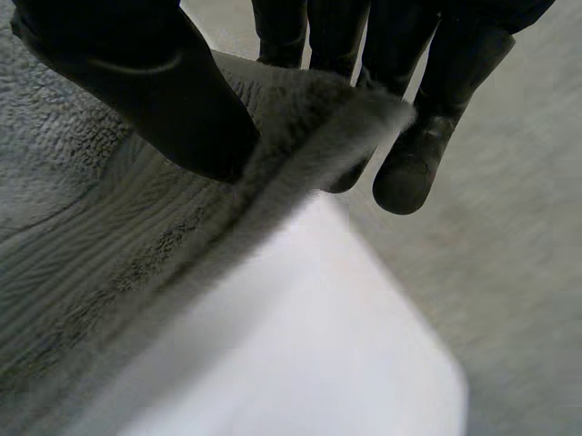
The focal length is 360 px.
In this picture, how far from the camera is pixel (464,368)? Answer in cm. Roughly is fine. ~63 cm.
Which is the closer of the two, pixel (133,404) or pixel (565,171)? Pixel (133,404).
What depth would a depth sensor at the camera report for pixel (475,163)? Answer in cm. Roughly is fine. ~54 cm.
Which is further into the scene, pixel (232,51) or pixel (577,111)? Pixel (232,51).
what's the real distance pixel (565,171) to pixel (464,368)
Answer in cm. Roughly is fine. ~37 cm.
